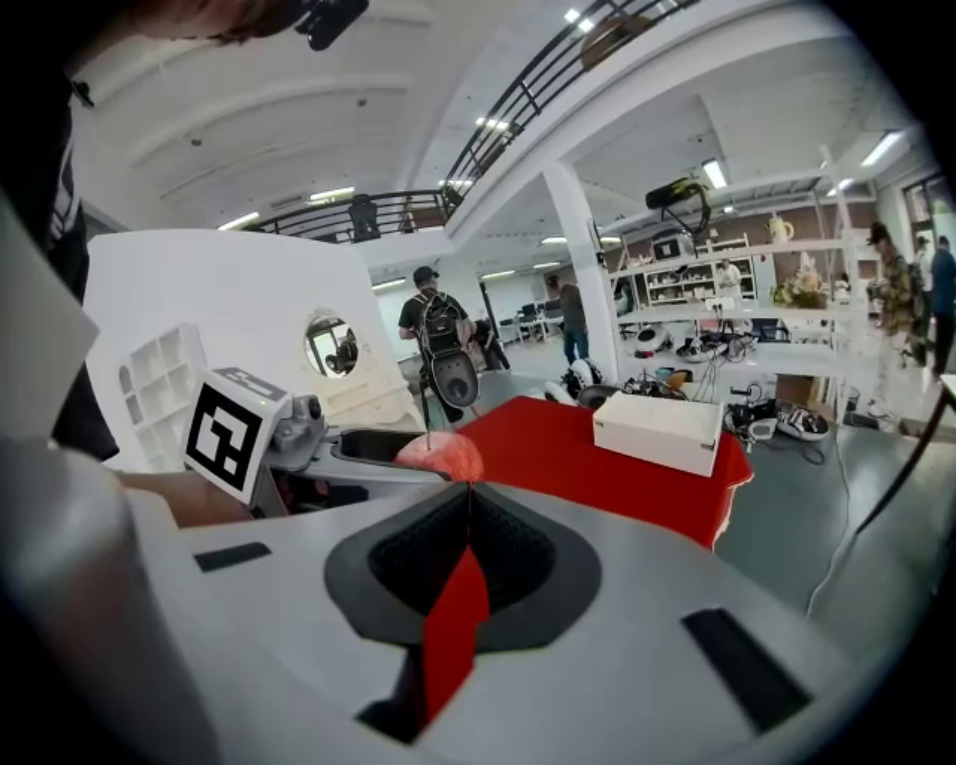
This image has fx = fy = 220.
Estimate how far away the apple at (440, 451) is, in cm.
18.3
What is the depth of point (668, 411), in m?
0.369
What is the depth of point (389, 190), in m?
5.196
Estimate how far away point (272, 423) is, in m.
0.110
